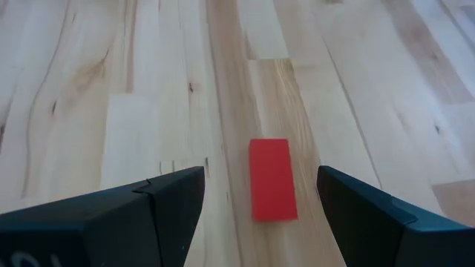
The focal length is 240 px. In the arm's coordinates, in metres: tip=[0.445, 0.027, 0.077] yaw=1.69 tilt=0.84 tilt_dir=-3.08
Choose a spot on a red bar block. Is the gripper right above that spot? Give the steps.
Red bar block: at (272, 190)
Going straight down, the gripper lands at: (248, 210)
Error right in the picture ≈ 0.018 m
Error up in the picture ≈ 0.012 m
Picture right, in the arm's axes = (cos(yaw), sin(yaw)) = (cos(1.69), sin(1.69)) = (-0.119, 0.993)
Picture up, in the arm's axes = (-sin(yaw), cos(yaw)) = (-0.993, -0.119)
Move = error right × picture right + error up × picture up = 0.018 × (-0.119, 0.993) + 0.012 × (-0.993, -0.119) = (-0.014, 0.016) m
Goal = tip + move = (0.445, 0.027) + (-0.014, 0.016) = (0.431, 0.043) m
Distance to move = √((-0.014)² + 0.016²) = 0.021 m
Lined up (within 0.02 m)? 0.021 ≥ 0.02, so no
